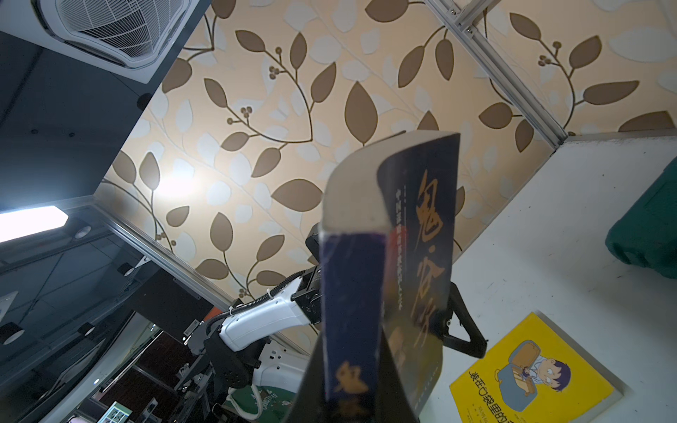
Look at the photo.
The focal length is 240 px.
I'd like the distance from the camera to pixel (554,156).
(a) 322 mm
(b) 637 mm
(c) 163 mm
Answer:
b
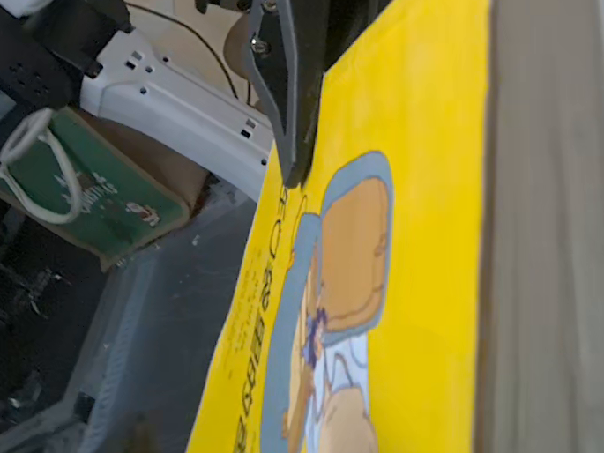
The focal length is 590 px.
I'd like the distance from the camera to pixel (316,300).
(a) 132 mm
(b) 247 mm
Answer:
a
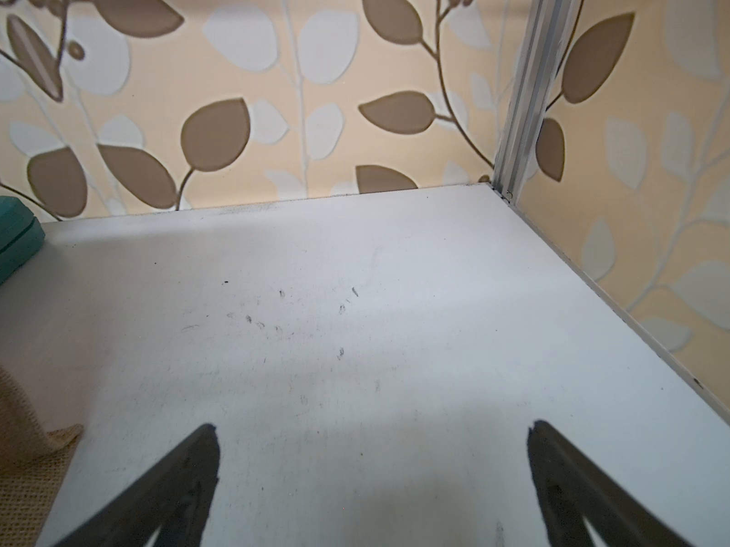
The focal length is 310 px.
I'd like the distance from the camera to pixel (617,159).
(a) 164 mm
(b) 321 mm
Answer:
b
